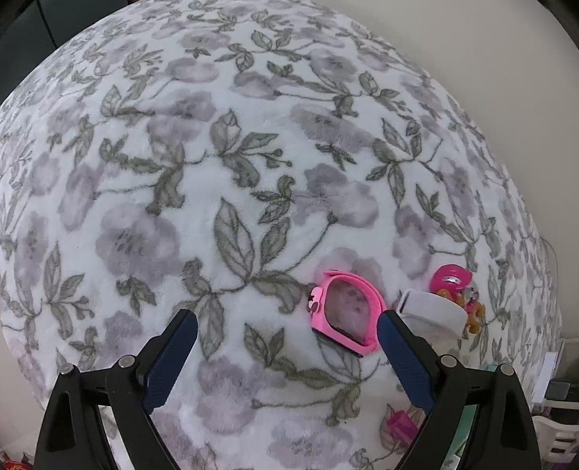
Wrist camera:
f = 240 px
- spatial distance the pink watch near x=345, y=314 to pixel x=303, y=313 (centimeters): 3.1
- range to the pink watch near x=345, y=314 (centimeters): 16.1
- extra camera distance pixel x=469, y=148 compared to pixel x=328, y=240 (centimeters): 7.5
